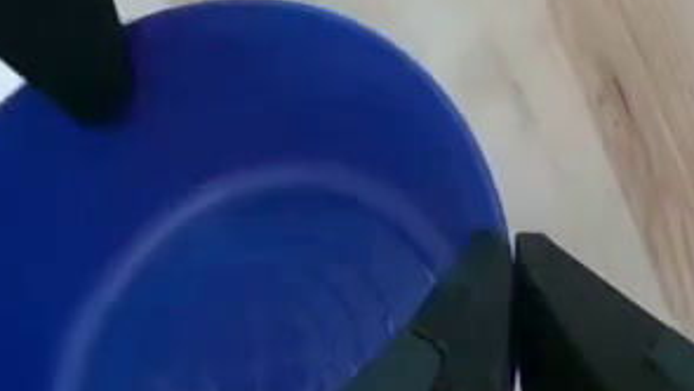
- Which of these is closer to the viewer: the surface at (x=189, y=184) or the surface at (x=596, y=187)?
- the surface at (x=189, y=184)
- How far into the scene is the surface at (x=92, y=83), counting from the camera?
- 165 millimeters
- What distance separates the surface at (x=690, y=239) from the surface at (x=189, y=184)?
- 123 millimeters
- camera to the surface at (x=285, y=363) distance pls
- 158 millimeters
